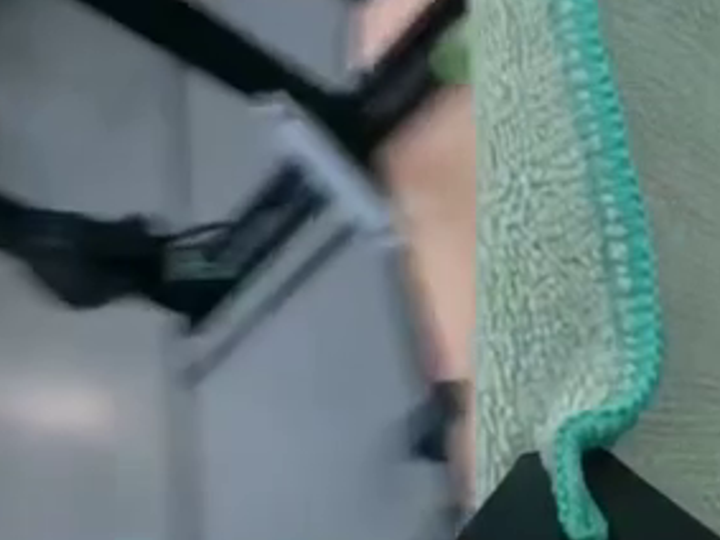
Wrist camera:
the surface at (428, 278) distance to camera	2 ft.
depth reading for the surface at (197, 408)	8 ft.
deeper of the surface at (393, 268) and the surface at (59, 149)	The surface at (59, 149).
